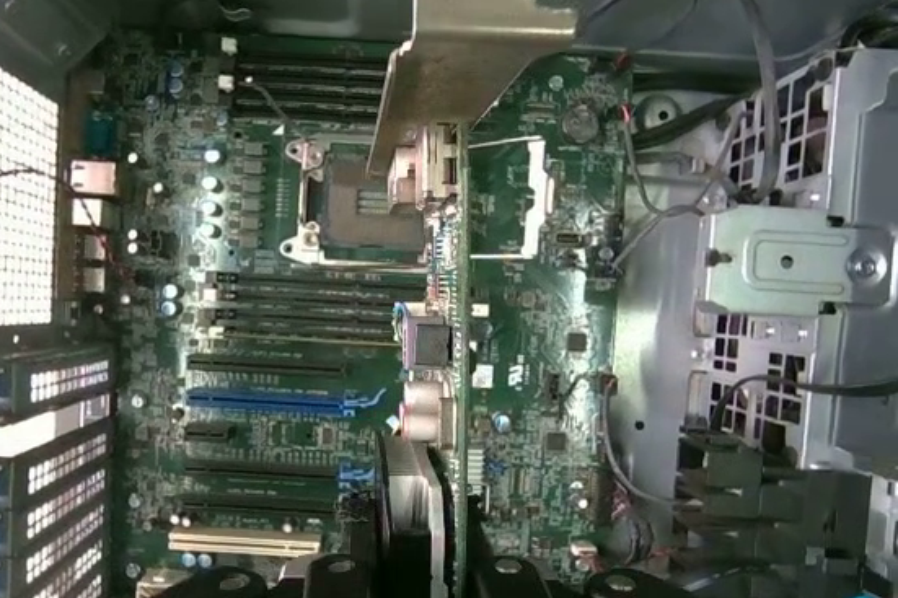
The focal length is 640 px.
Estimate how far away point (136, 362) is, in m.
0.372
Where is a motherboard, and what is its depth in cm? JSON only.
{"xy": [276, 269], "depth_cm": 36.9}
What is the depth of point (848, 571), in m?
0.297
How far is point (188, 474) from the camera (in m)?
0.368
